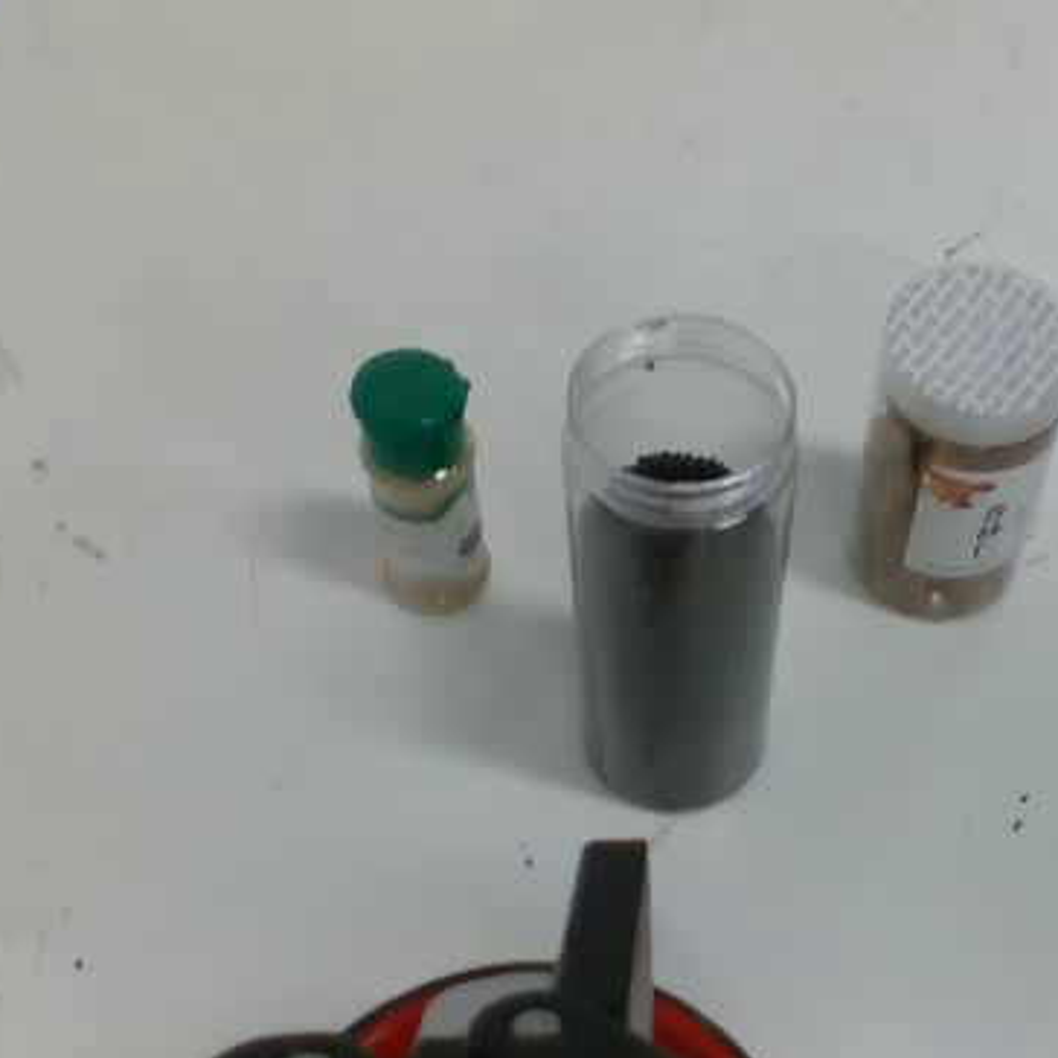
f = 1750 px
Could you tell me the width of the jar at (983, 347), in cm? approximately 5.9cm
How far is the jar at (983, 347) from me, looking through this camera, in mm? approximately 557mm
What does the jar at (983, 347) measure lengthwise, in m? approximately 0.127m
